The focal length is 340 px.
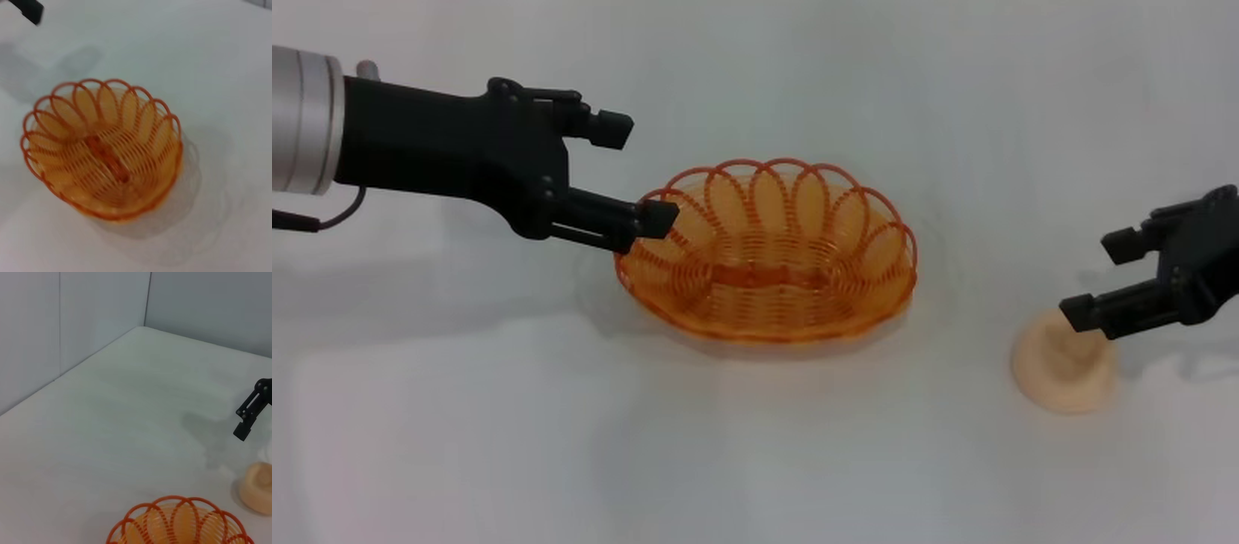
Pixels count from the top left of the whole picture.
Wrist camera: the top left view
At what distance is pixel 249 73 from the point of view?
0.435 meters

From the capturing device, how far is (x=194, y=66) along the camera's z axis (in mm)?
465

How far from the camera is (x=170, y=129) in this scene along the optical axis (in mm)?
322

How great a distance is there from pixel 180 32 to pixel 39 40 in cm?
23.8

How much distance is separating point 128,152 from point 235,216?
0.380 feet

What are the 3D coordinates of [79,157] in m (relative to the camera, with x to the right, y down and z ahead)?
(-0.058, 0.022, 0.347)

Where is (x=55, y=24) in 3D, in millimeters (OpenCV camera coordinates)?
(-142, -199, 609)

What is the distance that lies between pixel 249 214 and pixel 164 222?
7.5cm

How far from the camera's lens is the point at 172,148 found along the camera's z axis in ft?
1.066

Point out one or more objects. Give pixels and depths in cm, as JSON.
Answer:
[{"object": "basket", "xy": [105, 147], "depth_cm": 34.9}]

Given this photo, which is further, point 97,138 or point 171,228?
point 97,138

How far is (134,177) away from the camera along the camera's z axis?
32.8cm

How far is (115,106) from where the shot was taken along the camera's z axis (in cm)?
36.7

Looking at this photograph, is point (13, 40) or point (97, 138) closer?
point (97, 138)

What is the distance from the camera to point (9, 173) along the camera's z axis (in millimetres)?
387

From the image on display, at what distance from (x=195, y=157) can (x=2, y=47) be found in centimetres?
40.5

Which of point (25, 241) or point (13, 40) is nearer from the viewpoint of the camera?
point (25, 241)

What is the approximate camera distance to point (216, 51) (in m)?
0.478
